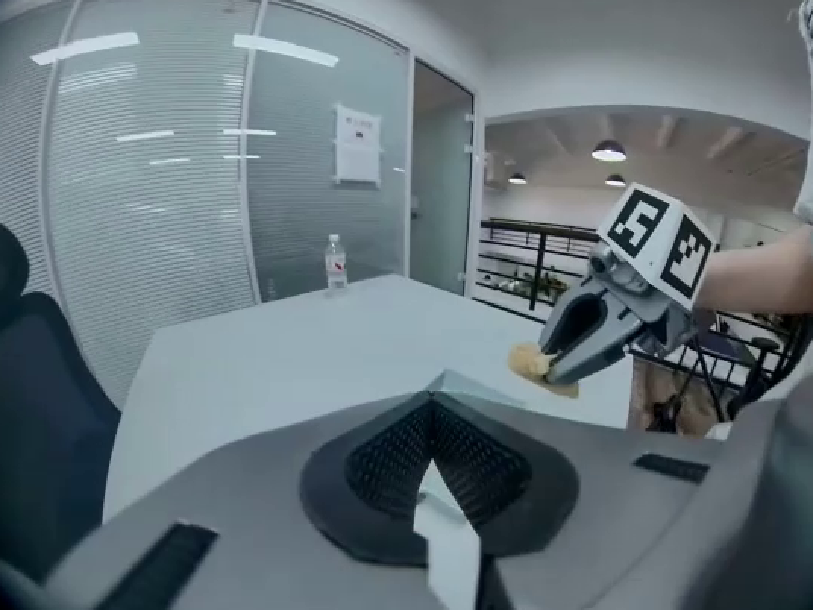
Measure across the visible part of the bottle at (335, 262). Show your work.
Real size ≈ 18.2 cm
Endpoints: (333, 234), (338, 288)
Size in the image = √((338 − 333)² + (288 − 234)²) = 54 px
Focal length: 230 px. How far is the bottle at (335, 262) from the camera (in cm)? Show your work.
Distance = focal length × real size ÷ size in the image = 230 × 18.2 ÷ 54 = 77.5 cm
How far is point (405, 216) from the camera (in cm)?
157.6
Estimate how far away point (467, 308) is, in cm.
65.2
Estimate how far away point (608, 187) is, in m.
2.289
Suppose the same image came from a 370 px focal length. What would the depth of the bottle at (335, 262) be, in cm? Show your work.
Distance = focal length × real size ÷ size in the image = 370 × 18.2 ÷ 54 = 124.7 cm
